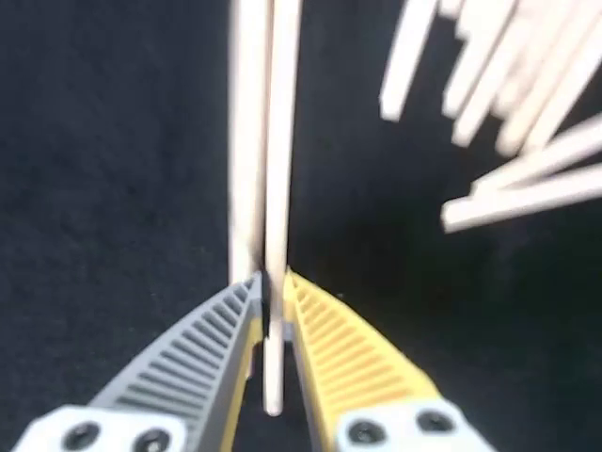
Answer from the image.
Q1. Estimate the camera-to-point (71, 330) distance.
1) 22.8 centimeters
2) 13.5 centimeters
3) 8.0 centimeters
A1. 2

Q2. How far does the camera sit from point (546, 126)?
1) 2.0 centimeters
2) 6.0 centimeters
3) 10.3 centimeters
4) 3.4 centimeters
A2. 3

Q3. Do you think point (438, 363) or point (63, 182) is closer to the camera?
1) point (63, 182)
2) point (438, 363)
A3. 1

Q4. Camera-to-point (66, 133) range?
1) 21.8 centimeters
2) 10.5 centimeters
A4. 2

